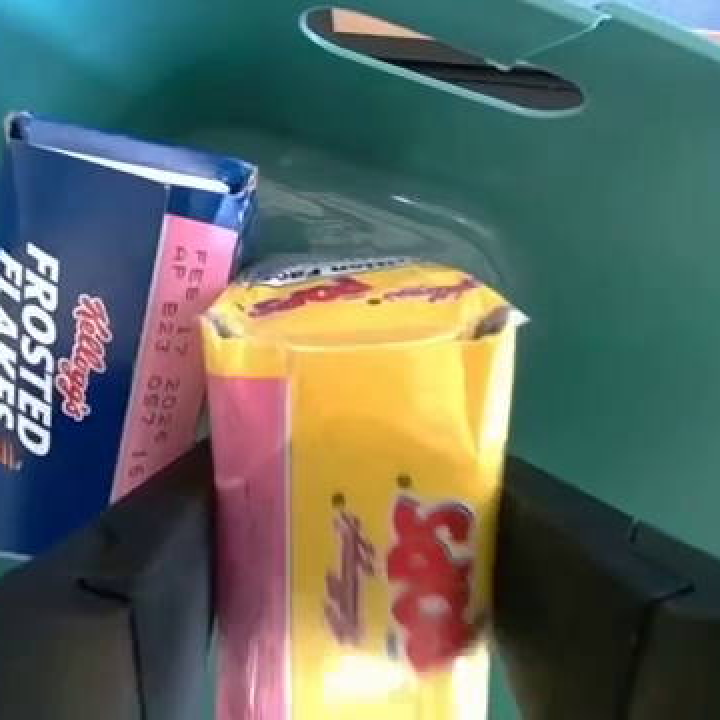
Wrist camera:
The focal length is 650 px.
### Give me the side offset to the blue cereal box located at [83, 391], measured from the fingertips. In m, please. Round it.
Left 0.04 meters.

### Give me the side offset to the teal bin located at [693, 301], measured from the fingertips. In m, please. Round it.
Right 0.08 meters.

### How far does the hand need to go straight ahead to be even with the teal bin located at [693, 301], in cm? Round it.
5 centimeters.

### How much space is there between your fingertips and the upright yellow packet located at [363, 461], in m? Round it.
0.03 meters.

